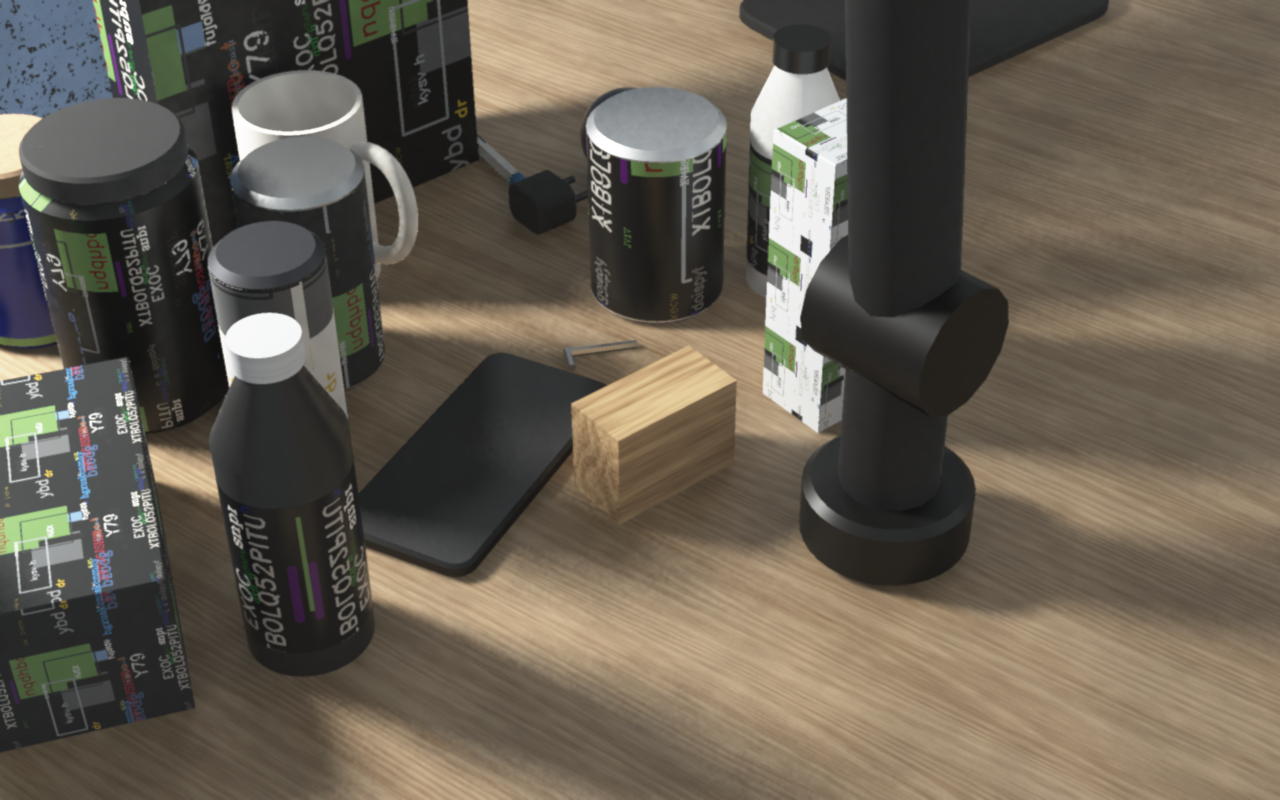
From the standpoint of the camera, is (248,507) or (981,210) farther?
(981,210)

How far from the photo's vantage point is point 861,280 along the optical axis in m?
0.807

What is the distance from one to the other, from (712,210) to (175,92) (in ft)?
0.957

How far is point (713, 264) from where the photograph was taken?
1040 mm

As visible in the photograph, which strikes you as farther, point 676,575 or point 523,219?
point 523,219

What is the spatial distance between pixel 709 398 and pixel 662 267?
0.414ft

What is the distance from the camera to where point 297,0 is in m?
1.040

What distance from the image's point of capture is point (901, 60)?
0.721 metres

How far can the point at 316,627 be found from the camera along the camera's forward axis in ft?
2.719

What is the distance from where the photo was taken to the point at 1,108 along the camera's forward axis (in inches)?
55.27

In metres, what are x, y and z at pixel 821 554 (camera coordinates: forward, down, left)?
(0.892, 0.072, -0.084)

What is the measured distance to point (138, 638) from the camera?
797 mm

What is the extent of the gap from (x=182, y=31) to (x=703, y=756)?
1.559ft

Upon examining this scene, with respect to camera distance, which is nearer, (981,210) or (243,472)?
(243,472)

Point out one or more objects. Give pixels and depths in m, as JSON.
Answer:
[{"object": "phone", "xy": [473, 465], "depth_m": 0.945}, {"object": "bottle", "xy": [290, 505], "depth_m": 0.784}]

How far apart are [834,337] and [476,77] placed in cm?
51.3

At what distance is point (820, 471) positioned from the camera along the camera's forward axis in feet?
2.947

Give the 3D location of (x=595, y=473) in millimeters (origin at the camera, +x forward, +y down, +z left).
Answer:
(921, 35, 21)
